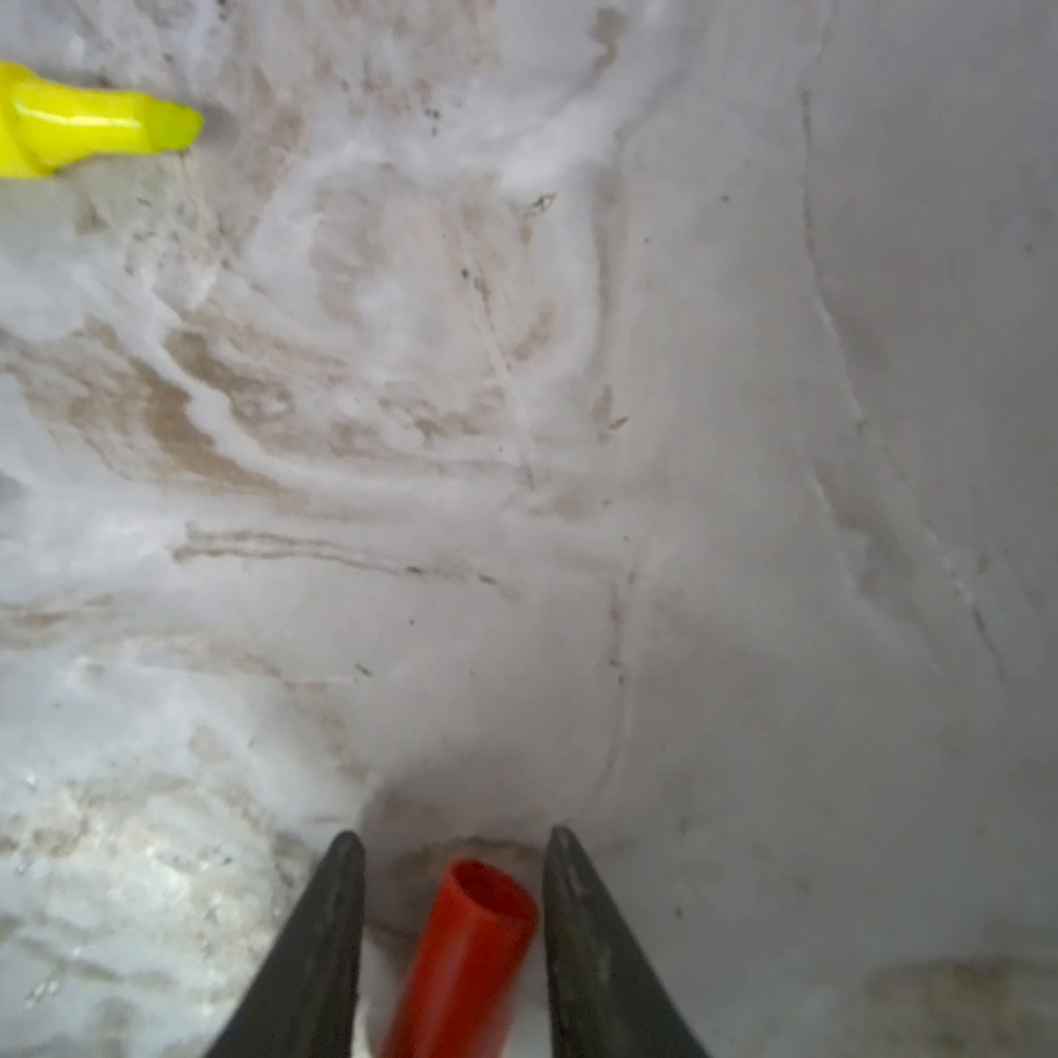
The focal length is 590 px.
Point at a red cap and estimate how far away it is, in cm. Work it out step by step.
Location: (460, 986)
Edges: (416, 954), (513, 989)
Apparent size = √((513 − 416)² + (989 − 954)²) = 103 px
True size ≈ 1.5 cm
Distance from the camera = focal length × true size / apparent size = 590 × 1.5 / 103 = 8.6 cm
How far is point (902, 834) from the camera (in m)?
0.100
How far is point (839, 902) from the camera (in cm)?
9.9
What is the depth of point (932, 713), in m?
0.101
